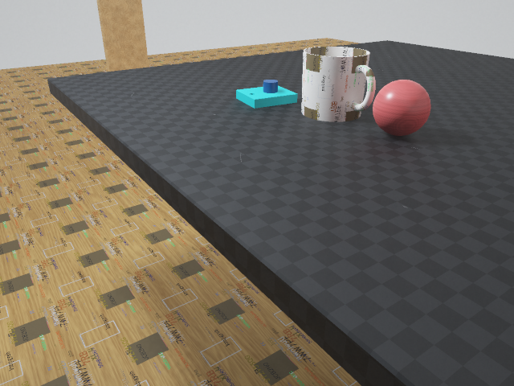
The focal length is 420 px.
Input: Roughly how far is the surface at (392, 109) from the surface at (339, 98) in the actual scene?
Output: 89 millimetres
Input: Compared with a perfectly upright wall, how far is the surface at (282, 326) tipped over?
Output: 90 degrees
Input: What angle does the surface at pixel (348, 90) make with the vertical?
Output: 2 degrees
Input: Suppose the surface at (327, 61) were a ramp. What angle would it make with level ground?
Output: 89 degrees
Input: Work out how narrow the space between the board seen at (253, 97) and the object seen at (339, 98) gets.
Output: 28 millimetres
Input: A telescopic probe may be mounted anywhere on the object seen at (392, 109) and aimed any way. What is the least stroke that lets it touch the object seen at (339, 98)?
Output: 7 millimetres
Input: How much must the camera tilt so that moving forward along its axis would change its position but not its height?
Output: 27 degrees
